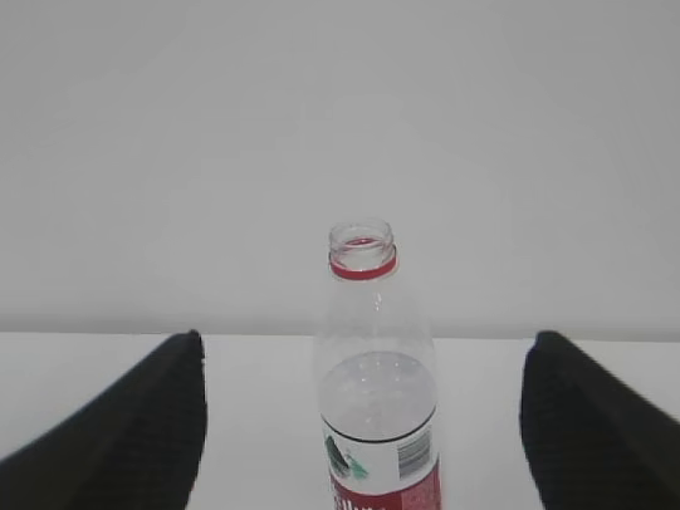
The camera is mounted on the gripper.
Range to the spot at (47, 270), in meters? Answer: 0.630 meters.
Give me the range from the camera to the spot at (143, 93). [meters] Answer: 0.506 meters.
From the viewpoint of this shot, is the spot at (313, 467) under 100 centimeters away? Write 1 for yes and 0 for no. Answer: 1
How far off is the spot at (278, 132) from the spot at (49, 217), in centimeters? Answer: 24.7 centimeters.
